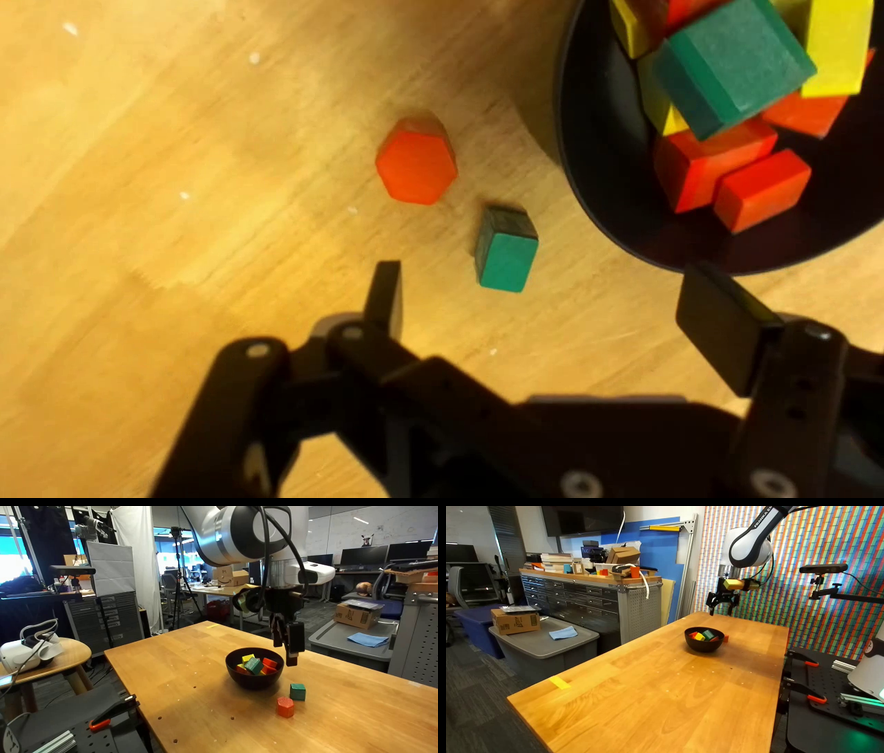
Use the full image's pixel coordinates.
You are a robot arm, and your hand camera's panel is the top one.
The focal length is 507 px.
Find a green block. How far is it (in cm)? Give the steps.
Position in the image: (509, 261)
Endpoints: (497, 290), (513, 207)
Size in pixels = √((513 - 497)² + (290 - 207)²) = 85 px
True size ≈ 4.6 cm
Distance = focal length · true size / size in pixels = 507 · 4.6 / 85 = 27.4 cm
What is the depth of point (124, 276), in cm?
28.6
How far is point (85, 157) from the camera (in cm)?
25.6
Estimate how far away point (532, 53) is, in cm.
24.4
